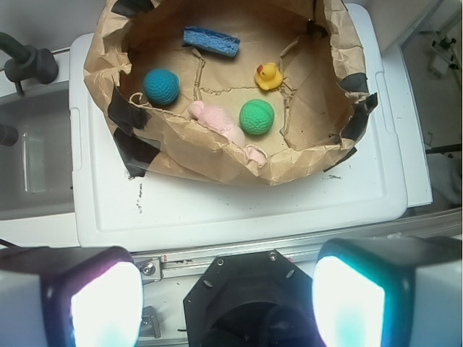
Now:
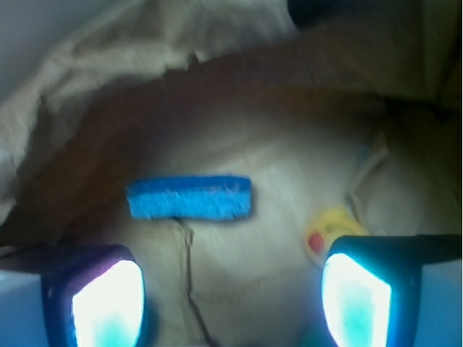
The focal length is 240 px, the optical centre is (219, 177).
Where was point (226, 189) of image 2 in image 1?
[229, 40]
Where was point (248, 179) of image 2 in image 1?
[239, 40]
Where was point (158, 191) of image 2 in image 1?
[197, 33]
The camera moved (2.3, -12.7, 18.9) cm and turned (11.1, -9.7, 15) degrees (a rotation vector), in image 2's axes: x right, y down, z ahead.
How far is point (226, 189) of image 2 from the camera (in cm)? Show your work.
Same point in image 1: (229, 40)
Lens distortion: small
Corrected for the turn = (229, 40) rotated by (-11.1, 9.7, -15) degrees = (240, 92)
Parallax in y = 92 − 189 = -97 px
Pixels from centre = 92 − 177 = -85 px
Depth = (focal length × move down − pixels from centre × move ahead) ÷ parallax = (240 × (-12.7) − (-85) × 18.9) ÷ (-97) = (-3048 − (-1606.5)) ÷ (-97) = -1441.5 ÷ (-97) = 14.9 cm
